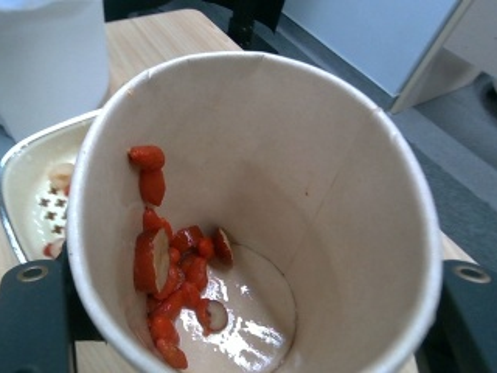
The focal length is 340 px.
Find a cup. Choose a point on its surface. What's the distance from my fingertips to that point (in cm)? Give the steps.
Where the fingertips would meet: at (227, 205), depth ≈ 11.2 cm
Cup: at (306, 156), depth ≈ 10.8 cm
Forward = object depth - fingertip depth = 10.8 - 11.2 = -0.4 cm
Right of the fingertips ≈ 2.5 cm
Down from the fingertips ≈ -1.6 cm
Straight-line distance = sqrt(forward^2 + right^2 + down^2) = sqrt((-0.4)^2 + 2.5^2 + (-1.6)^2) = 3.0 cm
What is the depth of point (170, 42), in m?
0.567
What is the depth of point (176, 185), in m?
0.133
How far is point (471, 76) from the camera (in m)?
1.603
